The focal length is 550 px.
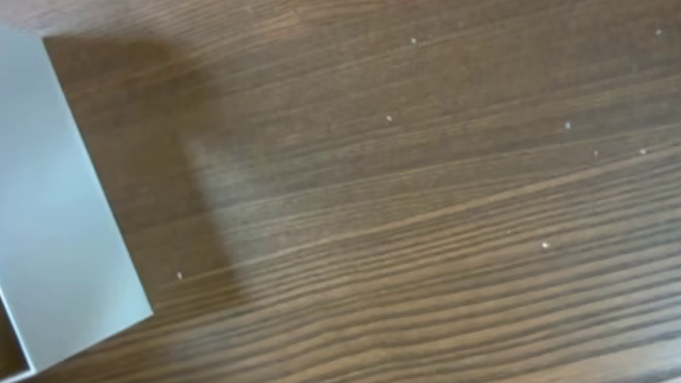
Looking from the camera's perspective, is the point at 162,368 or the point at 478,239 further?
the point at 162,368

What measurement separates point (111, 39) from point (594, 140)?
28.9cm

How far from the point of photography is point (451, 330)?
1.032 ft

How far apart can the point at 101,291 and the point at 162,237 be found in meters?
0.050

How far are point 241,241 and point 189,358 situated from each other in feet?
0.276

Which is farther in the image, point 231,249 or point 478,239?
point 231,249

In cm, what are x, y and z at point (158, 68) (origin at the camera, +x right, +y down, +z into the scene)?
(-10.8, -7.3, 34.1)

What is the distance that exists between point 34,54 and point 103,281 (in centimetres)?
14.2

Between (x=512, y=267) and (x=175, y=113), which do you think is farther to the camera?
(x=175, y=113)

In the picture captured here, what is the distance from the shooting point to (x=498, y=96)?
305mm

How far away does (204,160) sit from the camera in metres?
0.338

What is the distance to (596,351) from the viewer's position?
11.79 inches

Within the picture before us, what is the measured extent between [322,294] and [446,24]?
17.2 cm

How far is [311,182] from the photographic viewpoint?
32.6cm

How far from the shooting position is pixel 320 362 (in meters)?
0.330

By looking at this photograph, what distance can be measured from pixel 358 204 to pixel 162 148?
12.5 centimetres

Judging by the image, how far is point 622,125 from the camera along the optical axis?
0.293 metres

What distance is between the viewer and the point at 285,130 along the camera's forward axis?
0.328m

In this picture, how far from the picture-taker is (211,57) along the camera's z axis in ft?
1.098

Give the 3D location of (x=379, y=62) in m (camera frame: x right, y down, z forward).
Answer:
(0.023, -0.073, 0.317)

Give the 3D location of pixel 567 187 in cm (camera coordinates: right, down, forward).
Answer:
(12.8, -0.2, 29.9)
